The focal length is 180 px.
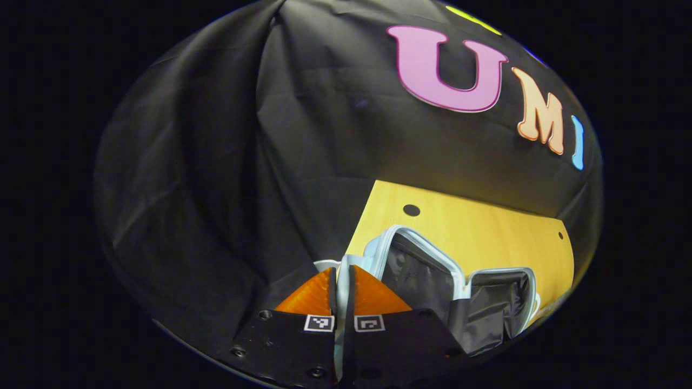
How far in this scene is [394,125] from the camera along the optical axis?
453 mm

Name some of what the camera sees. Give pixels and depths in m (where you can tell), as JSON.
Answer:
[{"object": "suitcase", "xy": [432, 275]}, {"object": "pale handle", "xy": [341, 270]}, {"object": "worktop", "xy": [476, 232], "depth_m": 0.420}]

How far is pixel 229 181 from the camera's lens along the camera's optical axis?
1.374 ft

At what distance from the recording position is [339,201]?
691 mm

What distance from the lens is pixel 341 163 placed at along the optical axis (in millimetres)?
588

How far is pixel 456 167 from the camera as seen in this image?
0.480 m

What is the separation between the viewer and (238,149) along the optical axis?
417 millimetres

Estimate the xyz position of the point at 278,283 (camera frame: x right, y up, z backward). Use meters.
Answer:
(-0.310, -0.445, -0.670)

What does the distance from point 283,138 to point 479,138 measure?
624mm

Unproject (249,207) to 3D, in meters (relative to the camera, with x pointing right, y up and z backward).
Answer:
(-0.312, -0.031, -0.504)

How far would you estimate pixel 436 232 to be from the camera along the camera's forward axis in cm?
44.2

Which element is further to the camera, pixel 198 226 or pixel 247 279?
pixel 247 279

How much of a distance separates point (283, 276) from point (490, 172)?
3.200 feet

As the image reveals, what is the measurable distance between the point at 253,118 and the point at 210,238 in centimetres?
42.7

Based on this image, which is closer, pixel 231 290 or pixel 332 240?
pixel 231 290

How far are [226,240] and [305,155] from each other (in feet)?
1.352

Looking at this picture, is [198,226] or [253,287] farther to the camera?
[253,287]

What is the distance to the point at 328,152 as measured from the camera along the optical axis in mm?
559
